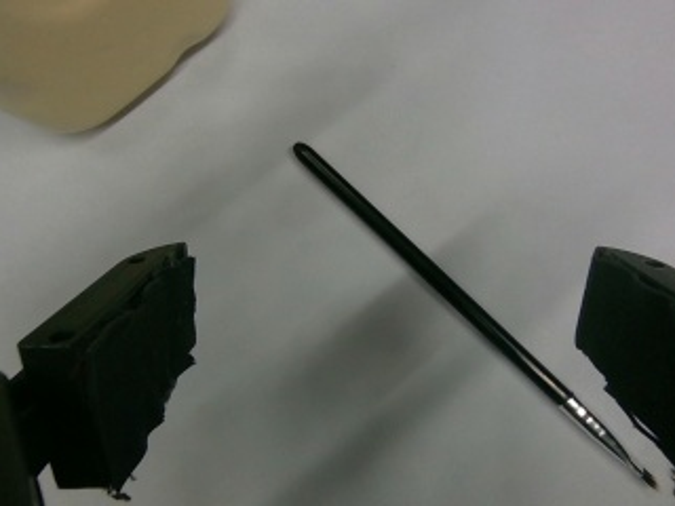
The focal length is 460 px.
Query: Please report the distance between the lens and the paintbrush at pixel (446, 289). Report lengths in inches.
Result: Close to 5.5 inches.
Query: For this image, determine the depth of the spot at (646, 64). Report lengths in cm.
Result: The spot at (646, 64) sits about 14.6 centimeters away.
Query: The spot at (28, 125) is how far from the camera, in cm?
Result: Around 15.5 centimeters.
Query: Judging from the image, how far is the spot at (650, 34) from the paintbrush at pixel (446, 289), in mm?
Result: roughly 108 millimeters
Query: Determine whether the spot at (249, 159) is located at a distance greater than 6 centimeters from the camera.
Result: Yes.
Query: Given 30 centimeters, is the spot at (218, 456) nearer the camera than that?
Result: Yes.
